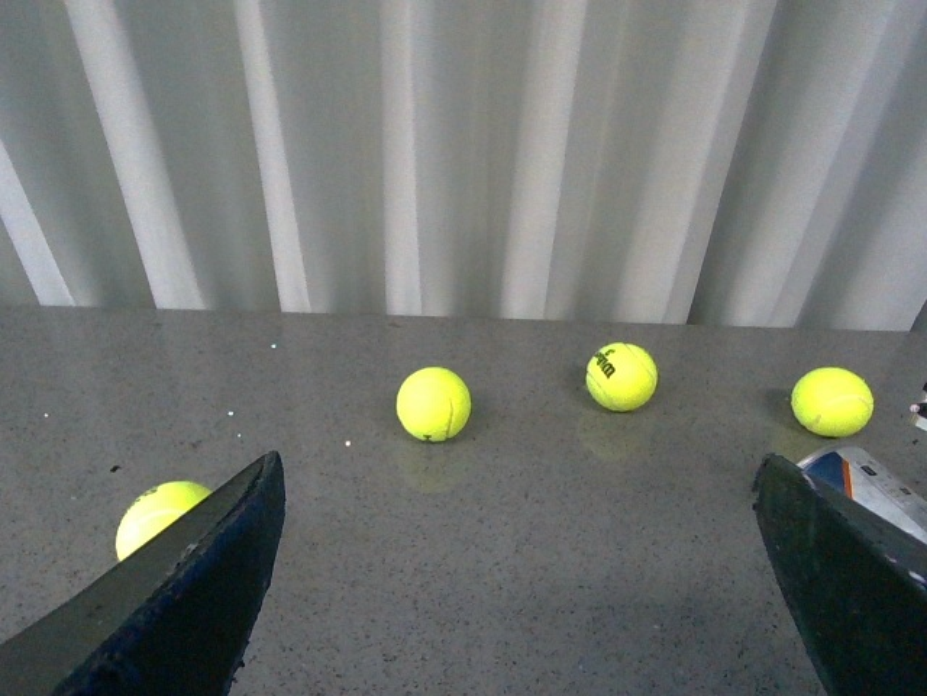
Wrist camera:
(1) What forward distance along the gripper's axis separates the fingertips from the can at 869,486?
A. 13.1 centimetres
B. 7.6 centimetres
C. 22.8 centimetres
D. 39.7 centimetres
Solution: C. 22.8 centimetres
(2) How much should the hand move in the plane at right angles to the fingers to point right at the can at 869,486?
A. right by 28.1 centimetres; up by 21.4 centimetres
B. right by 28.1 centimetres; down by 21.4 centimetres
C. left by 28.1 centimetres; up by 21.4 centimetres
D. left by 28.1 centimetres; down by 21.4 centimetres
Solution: B. right by 28.1 centimetres; down by 21.4 centimetres
